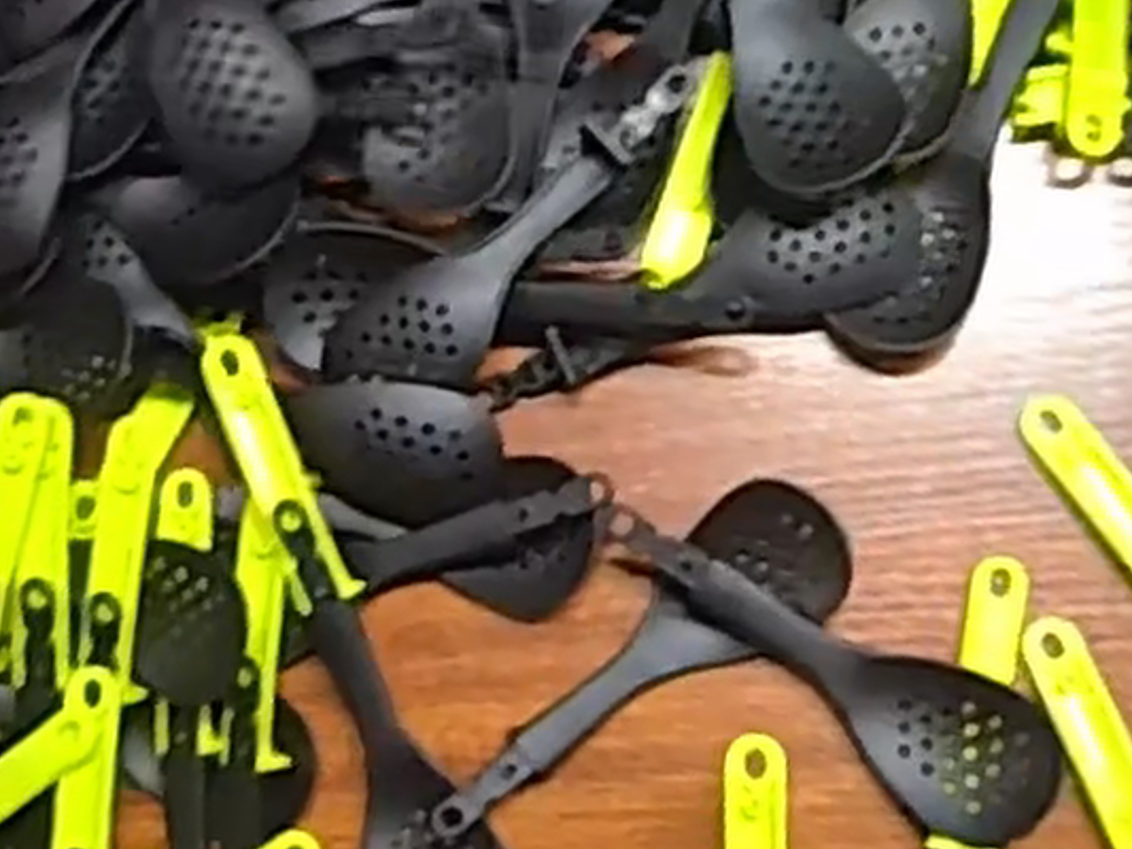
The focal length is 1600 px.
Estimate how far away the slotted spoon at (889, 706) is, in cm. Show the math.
Opposite edges: (623, 510), (999, 848)
Real size across the line of sight ≈ 13.2 cm
Apparent size = sqrt((999 - 623)^2 + (848 - 510)^2) = 506 px
Depth = focal length * real size / apparent size = 1600 * 13.2 / 506 = 41.7 cm
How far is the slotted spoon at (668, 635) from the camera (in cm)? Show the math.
Opposite edges: (438, 811), (853, 565)
Real size across the line of sight ≈ 12.7 cm
Apparent size = sqrt((853 - 438)^2 + (811 - 565)^2) = 482 px
Depth = focal length * real size / apparent size = 1600 * 12.7 / 482 = 42.2 cm
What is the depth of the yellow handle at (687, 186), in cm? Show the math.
Opposite edges: (728, 58), (653, 290)
Real size across the line of sight ≈ 6.6 cm
Apparent size = sqrt((728 - 653)^2 + (290 - 58)^2) = 244 px
Depth = focal length * real size / apparent size = 1600 * 6.6 / 244 = 43.3 cm
